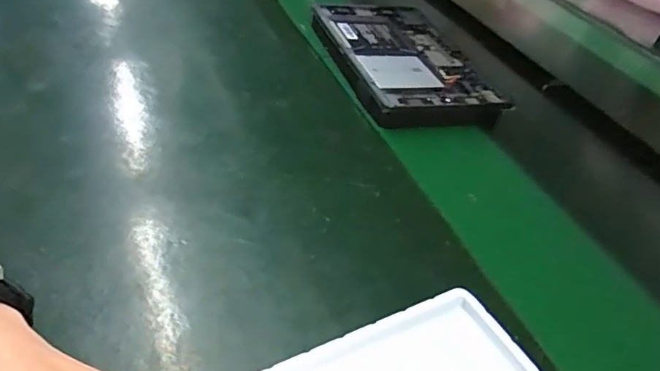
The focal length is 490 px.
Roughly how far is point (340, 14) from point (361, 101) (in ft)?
0.613

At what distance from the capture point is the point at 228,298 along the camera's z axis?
1.064 ft

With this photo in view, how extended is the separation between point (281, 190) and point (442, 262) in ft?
0.461

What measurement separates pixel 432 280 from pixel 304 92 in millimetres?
281

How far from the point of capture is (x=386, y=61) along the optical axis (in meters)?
0.598

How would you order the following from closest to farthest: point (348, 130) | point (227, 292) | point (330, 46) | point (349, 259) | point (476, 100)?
point (227, 292)
point (349, 259)
point (348, 130)
point (476, 100)
point (330, 46)

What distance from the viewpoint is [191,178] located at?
400 millimetres

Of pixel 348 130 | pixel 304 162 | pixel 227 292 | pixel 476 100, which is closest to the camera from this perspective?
pixel 227 292

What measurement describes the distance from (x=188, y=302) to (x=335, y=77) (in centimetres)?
36.0

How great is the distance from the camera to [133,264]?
330 mm

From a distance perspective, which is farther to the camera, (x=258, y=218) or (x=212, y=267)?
(x=258, y=218)

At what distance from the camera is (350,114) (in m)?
0.534

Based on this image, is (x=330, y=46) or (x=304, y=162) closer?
(x=304, y=162)

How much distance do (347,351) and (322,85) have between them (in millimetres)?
351

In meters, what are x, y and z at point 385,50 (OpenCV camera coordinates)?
(0.068, -0.167, 0.606)

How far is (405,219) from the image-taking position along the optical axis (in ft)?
1.306

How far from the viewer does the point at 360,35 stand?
0.643 meters

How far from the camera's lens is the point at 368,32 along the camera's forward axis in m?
0.654

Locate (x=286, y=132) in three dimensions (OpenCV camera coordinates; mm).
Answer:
(-42, -51, 473)

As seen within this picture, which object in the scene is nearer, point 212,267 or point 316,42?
point 212,267

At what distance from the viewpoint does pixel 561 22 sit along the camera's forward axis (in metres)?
1.059

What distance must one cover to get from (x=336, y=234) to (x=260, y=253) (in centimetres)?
6.3

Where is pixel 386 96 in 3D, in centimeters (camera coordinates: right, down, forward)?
(6.2, -9.6, 53.3)
